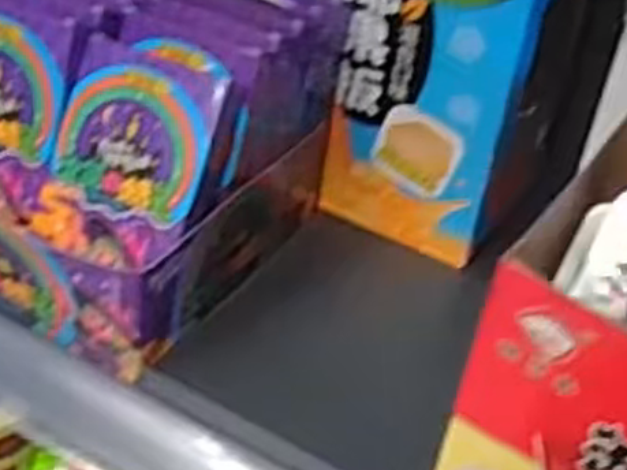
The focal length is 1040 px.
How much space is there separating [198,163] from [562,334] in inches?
6.76

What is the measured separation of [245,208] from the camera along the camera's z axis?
1.597 ft

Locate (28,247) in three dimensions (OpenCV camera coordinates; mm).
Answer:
(-122, 6, 438)

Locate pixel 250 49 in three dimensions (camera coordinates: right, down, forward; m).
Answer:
(-0.027, -0.079, 0.445)

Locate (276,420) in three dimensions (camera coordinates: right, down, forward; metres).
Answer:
(-0.020, 0.100, 0.572)

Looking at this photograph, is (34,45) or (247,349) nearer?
(34,45)

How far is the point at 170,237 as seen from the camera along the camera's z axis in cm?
43.6

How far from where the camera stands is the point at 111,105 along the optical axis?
444 mm

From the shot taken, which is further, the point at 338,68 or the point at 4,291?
the point at 338,68

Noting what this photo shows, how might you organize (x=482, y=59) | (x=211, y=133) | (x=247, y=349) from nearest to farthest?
(x=211, y=133) → (x=482, y=59) → (x=247, y=349)

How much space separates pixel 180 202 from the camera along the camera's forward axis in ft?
1.423

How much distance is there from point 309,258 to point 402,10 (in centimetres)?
14.9

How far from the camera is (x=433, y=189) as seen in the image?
0.531 metres

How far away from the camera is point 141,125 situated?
439 millimetres

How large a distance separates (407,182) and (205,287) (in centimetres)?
12.3

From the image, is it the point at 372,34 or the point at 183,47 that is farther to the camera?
the point at 372,34

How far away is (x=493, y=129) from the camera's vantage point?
50.3 cm

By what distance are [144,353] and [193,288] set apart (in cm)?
4.0

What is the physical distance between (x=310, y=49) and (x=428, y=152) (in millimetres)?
82

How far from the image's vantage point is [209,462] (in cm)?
43.3

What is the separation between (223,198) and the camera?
0.459 meters

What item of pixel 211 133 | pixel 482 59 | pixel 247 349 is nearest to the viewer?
pixel 211 133

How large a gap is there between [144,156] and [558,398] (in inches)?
7.80
